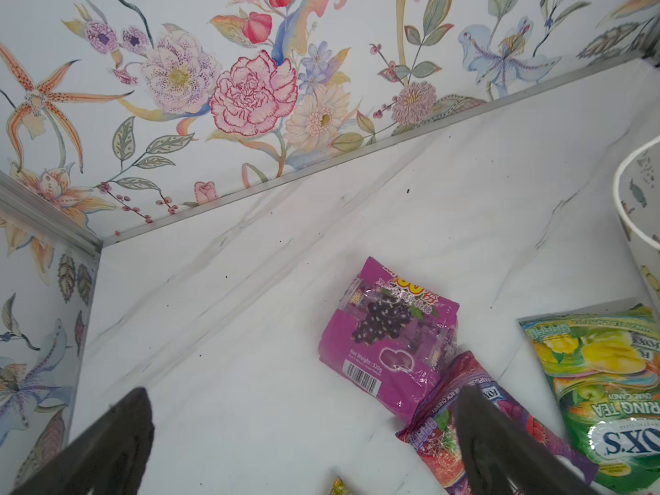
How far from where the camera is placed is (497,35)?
54.4cm

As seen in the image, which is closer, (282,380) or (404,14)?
(282,380)

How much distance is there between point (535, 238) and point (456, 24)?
343 mm

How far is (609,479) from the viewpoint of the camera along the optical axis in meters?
0.344

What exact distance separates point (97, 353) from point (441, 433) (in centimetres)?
53.2

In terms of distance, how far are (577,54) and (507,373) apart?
23.58 inches

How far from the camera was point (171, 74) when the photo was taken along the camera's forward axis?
430 mm

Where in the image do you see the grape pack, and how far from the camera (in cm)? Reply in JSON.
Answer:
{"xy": [388, 337], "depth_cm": 38.4}

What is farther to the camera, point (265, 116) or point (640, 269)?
point (265, 116)

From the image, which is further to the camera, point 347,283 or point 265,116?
point 265,116

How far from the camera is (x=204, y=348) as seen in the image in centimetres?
47.3

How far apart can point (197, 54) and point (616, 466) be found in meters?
0.669

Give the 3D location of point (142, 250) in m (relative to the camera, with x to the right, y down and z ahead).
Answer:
(-0.374, 0.004, 0.583)

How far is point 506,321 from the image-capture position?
432 millimetres

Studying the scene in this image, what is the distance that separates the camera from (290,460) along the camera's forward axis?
0.393 m

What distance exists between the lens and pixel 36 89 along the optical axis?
15.25 inches

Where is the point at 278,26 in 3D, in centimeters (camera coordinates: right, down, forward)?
(-7.6, -30.0, 42.6)

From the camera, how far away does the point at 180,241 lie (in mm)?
577
